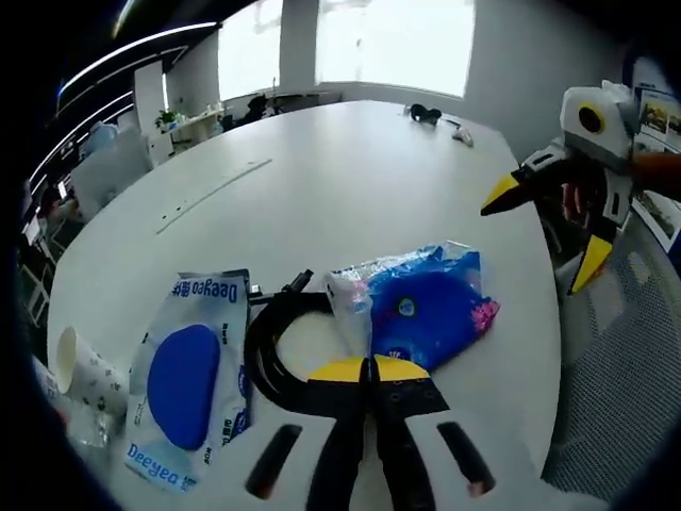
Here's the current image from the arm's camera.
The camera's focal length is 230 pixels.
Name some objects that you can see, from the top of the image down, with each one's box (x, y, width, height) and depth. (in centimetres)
white blue packaged item: [325, 242, 174, 128]; 15.2 cm
black coiled cable: [245, 270, 87, 141]; 13.9 cm

